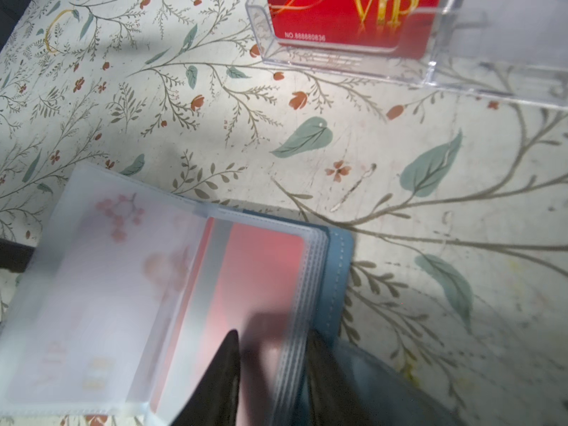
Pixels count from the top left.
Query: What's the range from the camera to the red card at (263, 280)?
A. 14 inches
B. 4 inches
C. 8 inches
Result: B. 4 inches
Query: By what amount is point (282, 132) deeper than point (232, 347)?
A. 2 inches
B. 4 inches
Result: A. 2 inches
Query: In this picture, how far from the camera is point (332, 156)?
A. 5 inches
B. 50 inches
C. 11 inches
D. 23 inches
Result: A. 5 inches
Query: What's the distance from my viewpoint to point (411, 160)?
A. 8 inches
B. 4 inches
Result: B. 4 inches
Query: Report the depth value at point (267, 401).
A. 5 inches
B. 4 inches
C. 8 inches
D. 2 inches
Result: B. 4 inches
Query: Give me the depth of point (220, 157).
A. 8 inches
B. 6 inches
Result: B. 6 inches
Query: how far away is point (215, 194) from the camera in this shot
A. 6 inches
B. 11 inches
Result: A. 6 inches
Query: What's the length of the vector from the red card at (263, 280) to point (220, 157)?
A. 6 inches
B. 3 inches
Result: B. 3 inches
